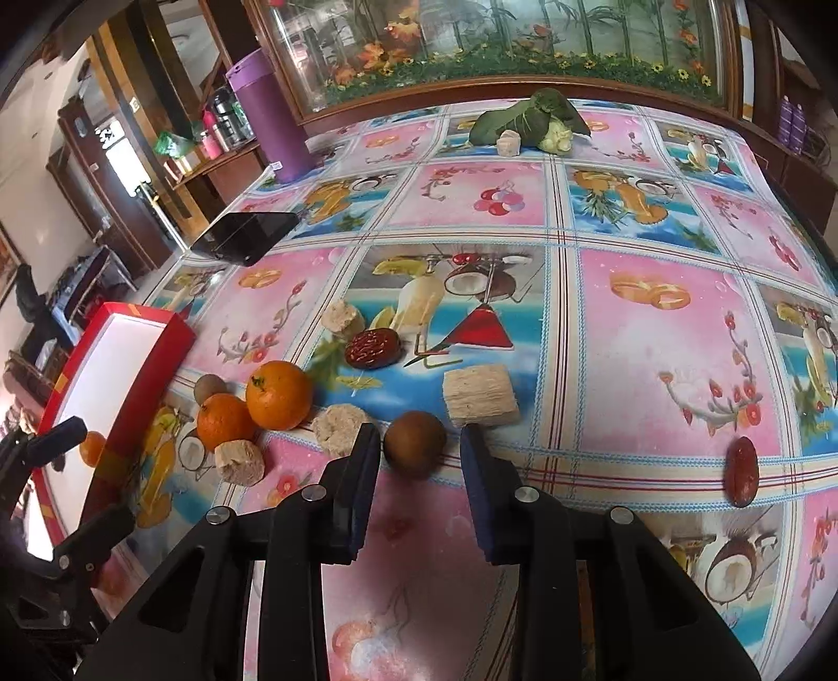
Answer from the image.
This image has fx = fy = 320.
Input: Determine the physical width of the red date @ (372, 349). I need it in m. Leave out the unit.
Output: 0.020
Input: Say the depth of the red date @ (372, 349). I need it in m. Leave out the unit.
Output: 0.155
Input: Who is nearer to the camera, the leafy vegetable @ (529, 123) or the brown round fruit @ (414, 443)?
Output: brown round fruit
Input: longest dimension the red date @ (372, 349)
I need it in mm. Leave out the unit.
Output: 30
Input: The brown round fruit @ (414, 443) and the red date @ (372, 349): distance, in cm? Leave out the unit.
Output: 5.8
